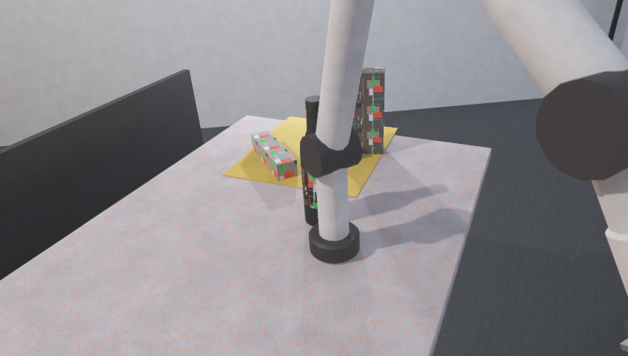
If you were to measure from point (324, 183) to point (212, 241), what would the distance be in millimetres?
252

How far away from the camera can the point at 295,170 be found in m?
0.970

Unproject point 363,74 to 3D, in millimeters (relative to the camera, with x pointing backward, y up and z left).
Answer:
(-957, 218, -104)

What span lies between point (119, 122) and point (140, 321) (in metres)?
0.649

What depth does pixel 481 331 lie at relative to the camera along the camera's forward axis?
63.41 inches

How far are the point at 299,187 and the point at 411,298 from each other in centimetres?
36.5

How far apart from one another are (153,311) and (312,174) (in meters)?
0.304

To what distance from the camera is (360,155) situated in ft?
2.166

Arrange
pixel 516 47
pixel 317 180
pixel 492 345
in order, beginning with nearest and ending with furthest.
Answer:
pixel 516 47 → pixel 317 180 → pixel 492 345

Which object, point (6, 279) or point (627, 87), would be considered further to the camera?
point (6, 279)

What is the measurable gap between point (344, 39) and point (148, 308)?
0.468m

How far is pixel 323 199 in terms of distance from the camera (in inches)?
27.08

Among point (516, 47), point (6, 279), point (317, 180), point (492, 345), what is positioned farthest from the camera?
point (492, 345)

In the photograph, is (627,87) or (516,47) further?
(516,47)

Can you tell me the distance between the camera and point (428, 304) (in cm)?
64.0

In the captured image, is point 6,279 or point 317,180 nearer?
point 317,180

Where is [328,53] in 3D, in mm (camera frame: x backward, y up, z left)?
(-547, 150, -17)

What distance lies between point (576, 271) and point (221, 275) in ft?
5.491

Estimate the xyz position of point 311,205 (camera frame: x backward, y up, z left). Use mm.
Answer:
(-796, -49, 5)

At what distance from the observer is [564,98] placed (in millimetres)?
281

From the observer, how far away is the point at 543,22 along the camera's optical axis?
295mm

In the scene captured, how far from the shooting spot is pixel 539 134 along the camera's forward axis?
304mm

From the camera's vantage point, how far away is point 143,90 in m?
1.191
